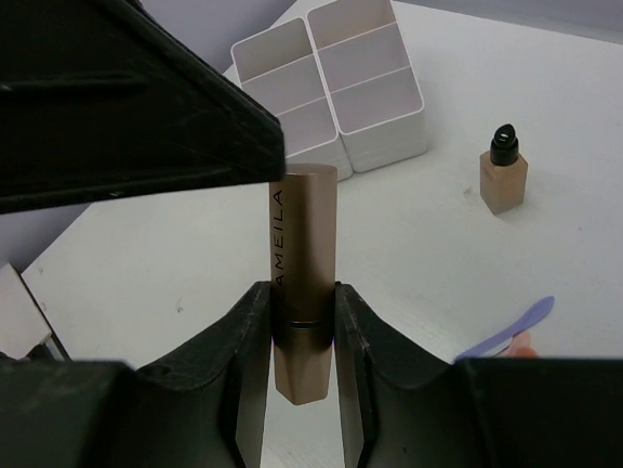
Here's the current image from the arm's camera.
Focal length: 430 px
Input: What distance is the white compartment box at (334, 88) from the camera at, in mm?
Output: 489
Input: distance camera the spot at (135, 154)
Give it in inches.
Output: 3.6
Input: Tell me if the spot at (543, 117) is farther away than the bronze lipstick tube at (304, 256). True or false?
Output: true
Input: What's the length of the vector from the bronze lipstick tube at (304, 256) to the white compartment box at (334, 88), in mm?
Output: 404
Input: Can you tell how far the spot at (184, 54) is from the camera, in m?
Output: 0.088
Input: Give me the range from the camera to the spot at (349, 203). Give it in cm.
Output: 50.3
